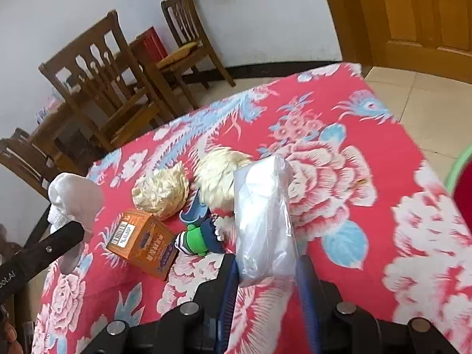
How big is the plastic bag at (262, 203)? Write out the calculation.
Physical size ≈ 6.3 cm
Edges: (260, 160), (268, 276)
Size in the image = √((268 − 260)² + (276 − 160)²) = 116 px
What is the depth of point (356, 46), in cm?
114.8
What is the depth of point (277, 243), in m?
0.123
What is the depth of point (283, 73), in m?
1.592
